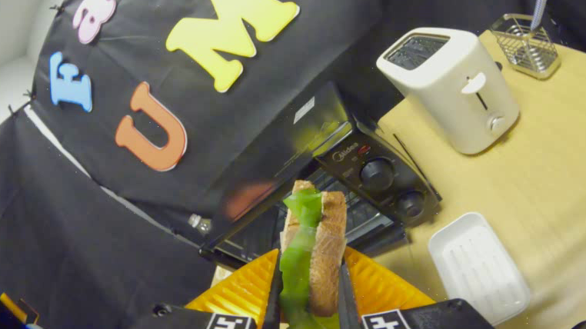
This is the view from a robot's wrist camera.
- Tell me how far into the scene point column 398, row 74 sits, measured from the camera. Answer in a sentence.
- From where the picture was taken, point column 398, row 74 is about 30.7 cm away.
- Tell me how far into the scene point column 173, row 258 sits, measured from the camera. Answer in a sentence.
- From where the picture was taken, point column 173, row 258 is about 76.0 cm away.
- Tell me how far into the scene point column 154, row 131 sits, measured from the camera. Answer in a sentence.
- From where the picture was taken, point column 154, row 131 is about 75.9 cm away.
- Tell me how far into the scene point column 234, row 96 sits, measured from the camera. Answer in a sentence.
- From where the picture was taken, point column 234, row 96 is about 67.2 cm away.
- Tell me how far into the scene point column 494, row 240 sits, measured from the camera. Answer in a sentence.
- From where the picture was taken, point column 494, row 240 is about 19.3 cm away.
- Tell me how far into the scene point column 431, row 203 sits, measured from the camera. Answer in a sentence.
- From where the picture was taken, point column 431, row 203 is about 27.8 cm away.
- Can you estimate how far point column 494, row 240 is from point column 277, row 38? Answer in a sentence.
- The real-world distance between point column 277, row 38 and point column 494, row 240 is approximately 65.8 cm.
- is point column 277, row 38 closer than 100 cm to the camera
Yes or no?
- Yes
